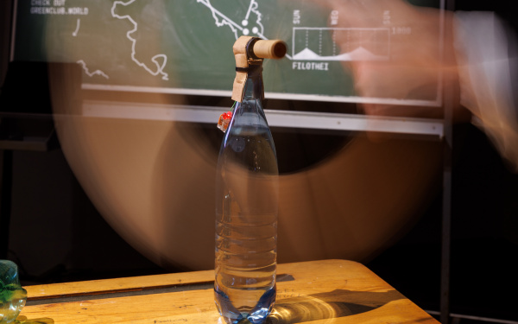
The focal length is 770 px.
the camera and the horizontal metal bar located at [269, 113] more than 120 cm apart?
Yep.
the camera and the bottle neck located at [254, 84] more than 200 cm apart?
Nope.
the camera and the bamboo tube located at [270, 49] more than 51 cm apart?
Yep.
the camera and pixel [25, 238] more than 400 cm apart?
Nope.
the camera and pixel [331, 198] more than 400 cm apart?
Nope.
